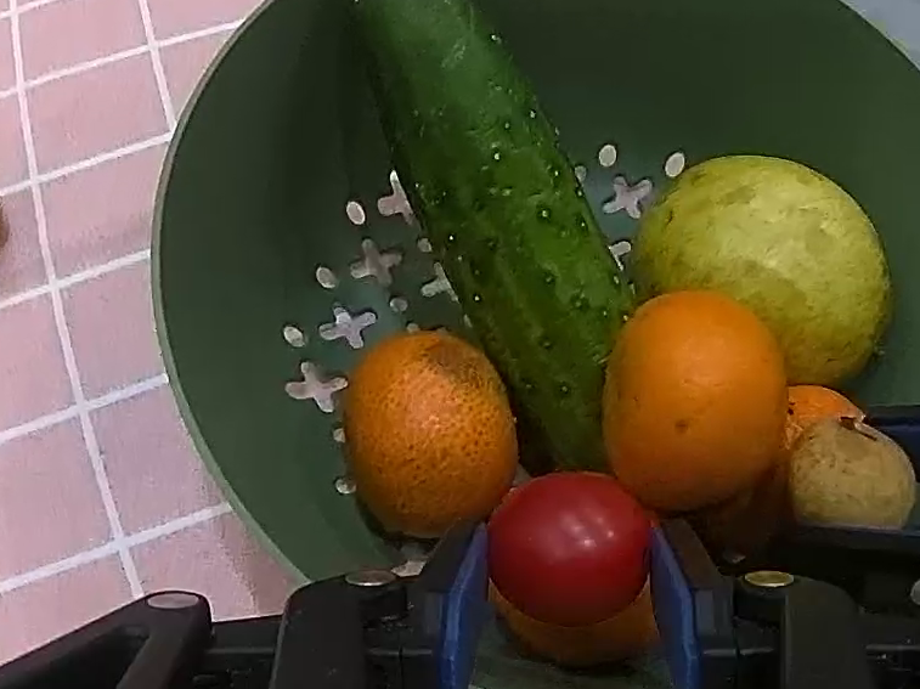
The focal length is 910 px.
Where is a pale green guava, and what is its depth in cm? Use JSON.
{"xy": [771, 258], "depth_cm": 21.3}
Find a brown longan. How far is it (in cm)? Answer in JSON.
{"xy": [850, 476], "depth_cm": 17.1}
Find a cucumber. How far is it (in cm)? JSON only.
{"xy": [491, 197], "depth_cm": 19.6}
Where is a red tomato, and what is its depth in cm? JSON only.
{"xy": [573, 547], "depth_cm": 14.6}
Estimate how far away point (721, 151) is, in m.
0.271
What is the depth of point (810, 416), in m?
0.199
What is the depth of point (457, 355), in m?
0.204
